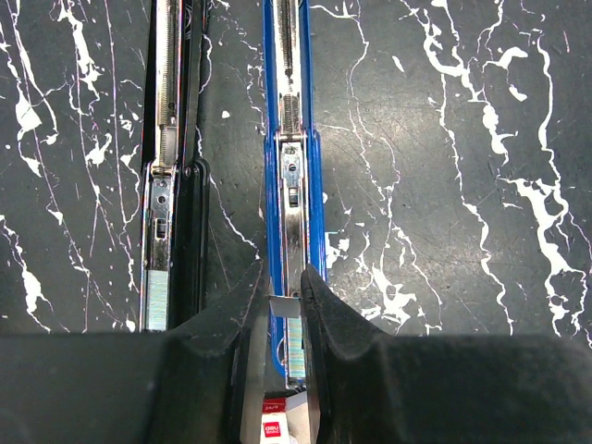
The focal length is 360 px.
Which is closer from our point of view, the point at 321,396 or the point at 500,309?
the point at 321,396

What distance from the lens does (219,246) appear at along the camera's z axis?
22.3cm

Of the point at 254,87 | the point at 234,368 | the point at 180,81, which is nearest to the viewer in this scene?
the point at 234,368

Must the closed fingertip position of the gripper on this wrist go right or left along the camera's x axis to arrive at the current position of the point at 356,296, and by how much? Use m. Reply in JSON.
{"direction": "right", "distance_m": 0.043}

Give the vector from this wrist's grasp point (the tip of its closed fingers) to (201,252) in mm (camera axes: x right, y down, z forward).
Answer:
(-51, -2, 69)

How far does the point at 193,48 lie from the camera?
192 millimetres

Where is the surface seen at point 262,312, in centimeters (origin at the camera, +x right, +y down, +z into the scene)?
(-0.7, 2.4, 9.9)

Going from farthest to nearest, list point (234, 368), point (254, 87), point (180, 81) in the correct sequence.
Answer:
point (254, 87) > point (180, 81) > point (234, 368)

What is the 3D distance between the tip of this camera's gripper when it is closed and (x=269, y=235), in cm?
5.7

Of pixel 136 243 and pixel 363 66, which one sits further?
pixel 136 243

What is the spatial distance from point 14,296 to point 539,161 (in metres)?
0.34

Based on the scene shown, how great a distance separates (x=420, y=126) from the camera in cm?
20.8

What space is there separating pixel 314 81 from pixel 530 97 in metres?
0.12

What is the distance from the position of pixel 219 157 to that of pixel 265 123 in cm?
3.4

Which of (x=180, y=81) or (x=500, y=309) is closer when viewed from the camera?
(x=180, y=81)

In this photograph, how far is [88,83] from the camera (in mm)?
213

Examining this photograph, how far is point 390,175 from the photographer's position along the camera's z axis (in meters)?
0.21

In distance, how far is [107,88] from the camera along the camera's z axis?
0.21 metres

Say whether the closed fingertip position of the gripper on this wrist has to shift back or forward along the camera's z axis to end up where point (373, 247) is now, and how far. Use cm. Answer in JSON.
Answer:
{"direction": "forward", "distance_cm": 6.9}

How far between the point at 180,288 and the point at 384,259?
0.12 metres

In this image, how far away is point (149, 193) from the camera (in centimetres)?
19.3

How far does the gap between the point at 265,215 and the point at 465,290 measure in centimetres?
13.0

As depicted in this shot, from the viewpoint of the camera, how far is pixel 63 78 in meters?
0.21

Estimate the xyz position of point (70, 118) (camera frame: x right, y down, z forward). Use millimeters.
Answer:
(-132, -64, 217)

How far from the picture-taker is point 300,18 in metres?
0.18

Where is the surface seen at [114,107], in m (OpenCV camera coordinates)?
(-0.104, -0.070, 0.215)

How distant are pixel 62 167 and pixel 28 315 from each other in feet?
0.33
